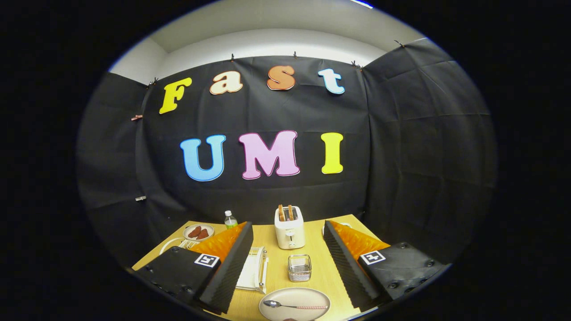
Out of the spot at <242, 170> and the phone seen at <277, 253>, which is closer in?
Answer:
Phone not visible
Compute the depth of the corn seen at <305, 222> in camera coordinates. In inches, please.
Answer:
Not in this picture
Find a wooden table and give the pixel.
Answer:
<276, 267>
